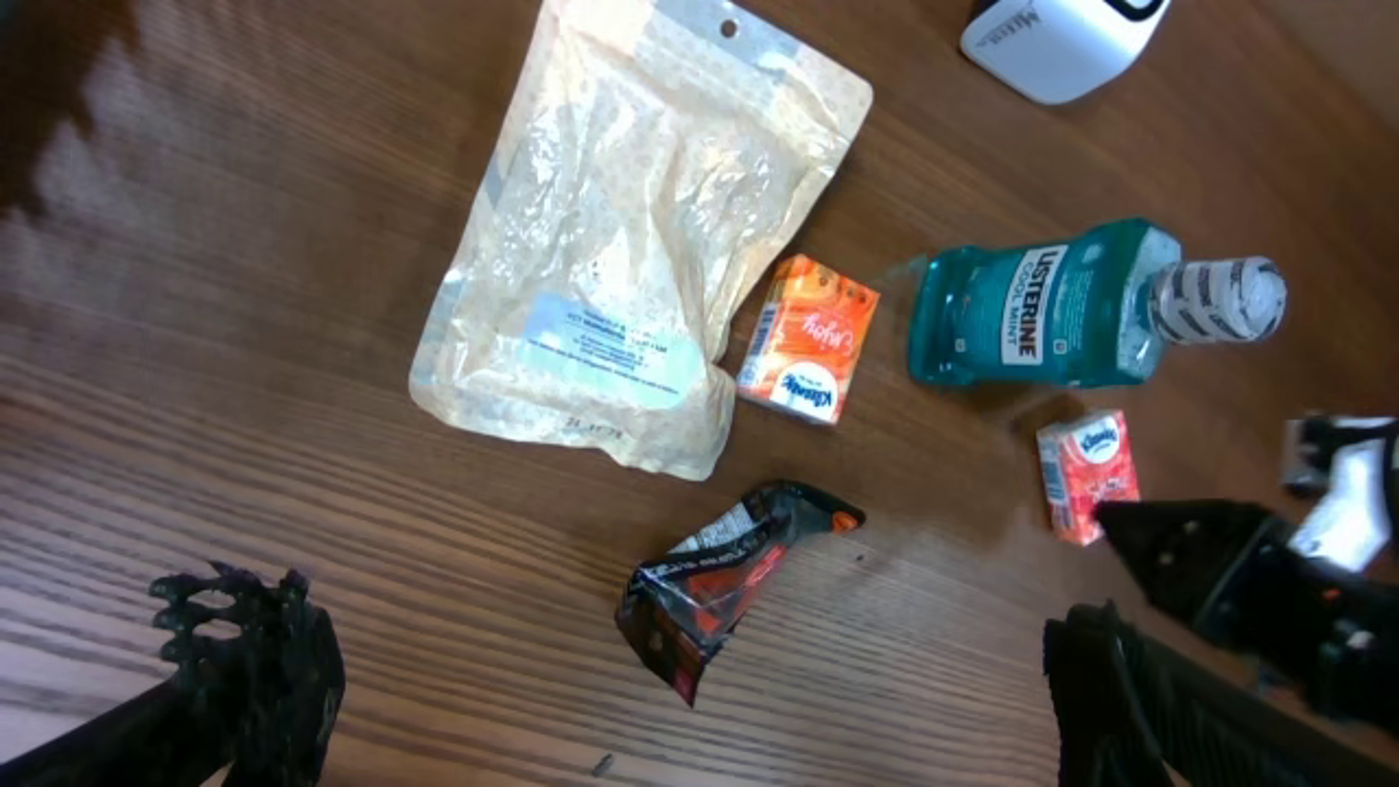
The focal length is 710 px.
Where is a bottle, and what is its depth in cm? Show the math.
Location: (1061, 313)
Edge pixels: (915, 317), (1283, 290)
Apparent span = sqrt((1283 - 915)^2 + (317 - 290)^2) = 369 px
Real span: about 17.1 cm
Distance from the camera = focal length * real span / apparent span = 710 * 17.1 / 369 = 32.9 cm
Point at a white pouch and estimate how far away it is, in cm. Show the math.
Location: (683, 119)
Edge pixels: (485, 175), (760, 276)
Apparent span = sqrt((760 - 485)^2 + (276 - 175)^2) = 293 px
Real span: about 13.3 cm
Distance from the camera = focal length * real span / apparent span = 710 * 13.3 / 293 = 32.2 cm
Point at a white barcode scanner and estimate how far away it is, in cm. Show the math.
Location: (1056, 44)
Edge pixels: (967, 52), (1139, 52)
Apparent span = 1139 - 967 = 172 px
Real span: about 9.0 cm
Distance from the camera = focal length * real span / apparent span = 710 * 9.0 / 172 = 37.2 cm
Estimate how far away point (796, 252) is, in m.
0.379
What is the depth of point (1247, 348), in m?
0.528
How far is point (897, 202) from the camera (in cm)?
40.3
